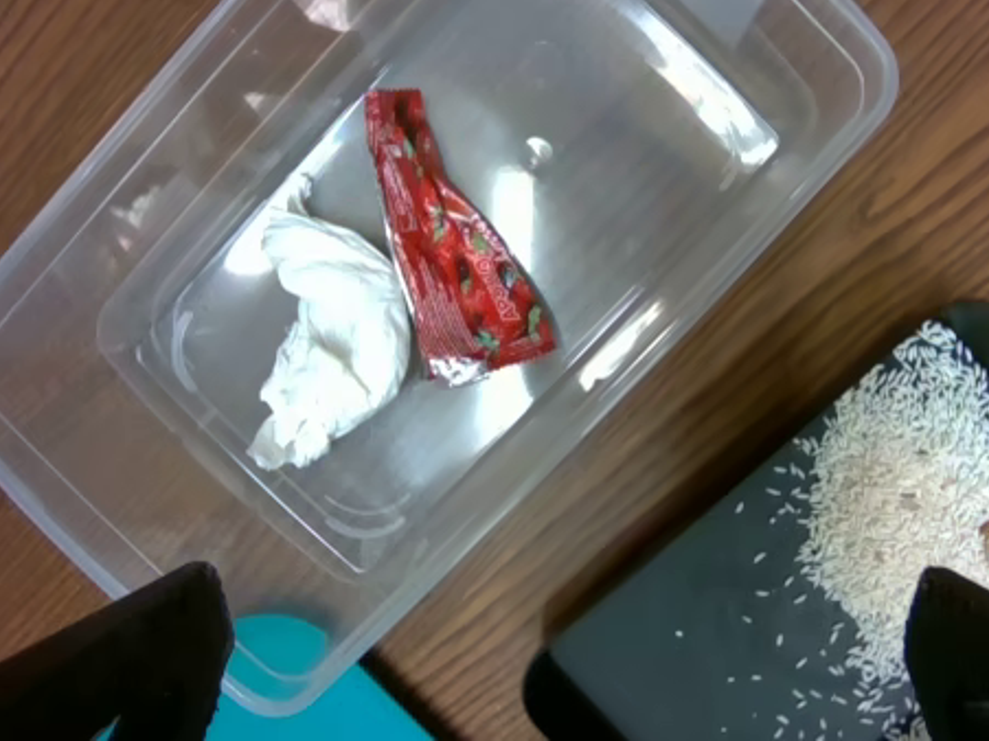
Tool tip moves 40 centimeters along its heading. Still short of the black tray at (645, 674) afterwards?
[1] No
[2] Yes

[1]

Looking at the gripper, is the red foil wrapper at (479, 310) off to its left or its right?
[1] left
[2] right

[1]

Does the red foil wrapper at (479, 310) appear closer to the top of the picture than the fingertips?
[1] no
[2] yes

[2]

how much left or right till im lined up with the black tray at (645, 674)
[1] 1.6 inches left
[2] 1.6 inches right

[2]

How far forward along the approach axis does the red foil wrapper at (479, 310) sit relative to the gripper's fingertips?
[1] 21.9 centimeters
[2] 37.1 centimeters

[1]

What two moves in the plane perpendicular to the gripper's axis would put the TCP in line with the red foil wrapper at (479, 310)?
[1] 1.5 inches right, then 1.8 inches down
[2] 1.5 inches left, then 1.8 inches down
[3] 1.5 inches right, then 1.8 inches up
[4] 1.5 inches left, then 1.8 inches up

[2]

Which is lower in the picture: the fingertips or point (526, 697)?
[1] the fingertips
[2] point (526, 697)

[2]

